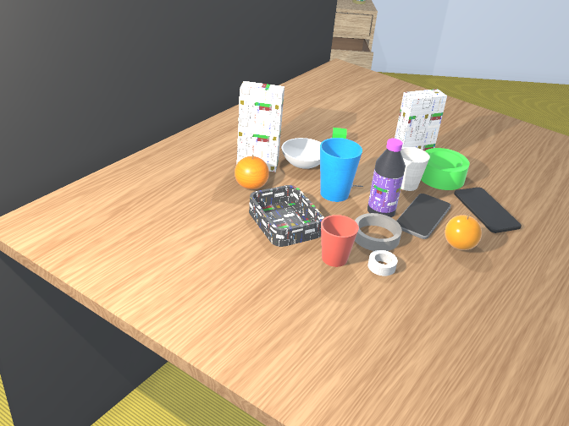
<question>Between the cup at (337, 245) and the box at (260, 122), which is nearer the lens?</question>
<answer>the cup</answer>
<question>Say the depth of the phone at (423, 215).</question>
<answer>128 centimeters</answer>
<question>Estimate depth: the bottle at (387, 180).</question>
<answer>122 centimeters</answer>
